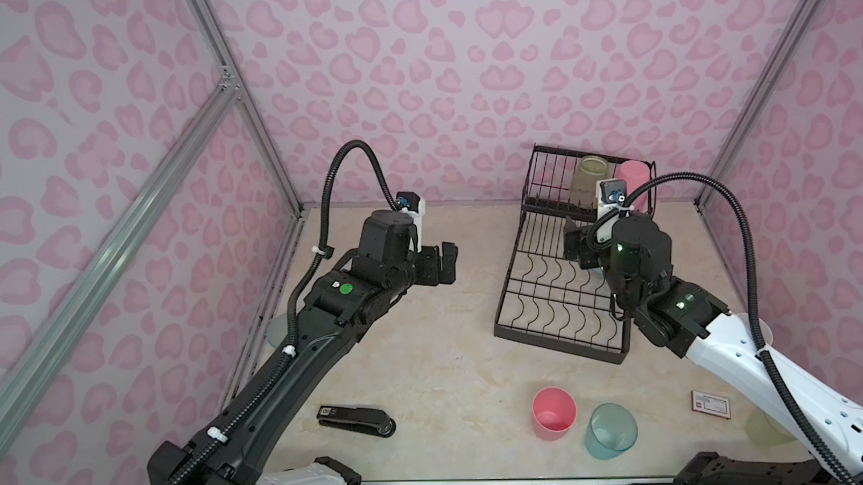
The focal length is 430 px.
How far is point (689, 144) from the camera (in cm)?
112.2
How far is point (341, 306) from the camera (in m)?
0.501
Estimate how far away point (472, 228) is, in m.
1.177
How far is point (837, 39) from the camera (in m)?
0.814
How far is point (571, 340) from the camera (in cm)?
93.1
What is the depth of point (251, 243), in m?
1.057
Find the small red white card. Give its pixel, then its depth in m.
(699, 401), 0.859 m
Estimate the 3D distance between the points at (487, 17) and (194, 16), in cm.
57.4
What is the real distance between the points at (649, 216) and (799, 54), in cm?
58.9
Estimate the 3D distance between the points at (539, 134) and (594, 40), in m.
0.253
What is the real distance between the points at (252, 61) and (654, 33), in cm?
87.2
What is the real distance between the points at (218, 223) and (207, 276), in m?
0.117
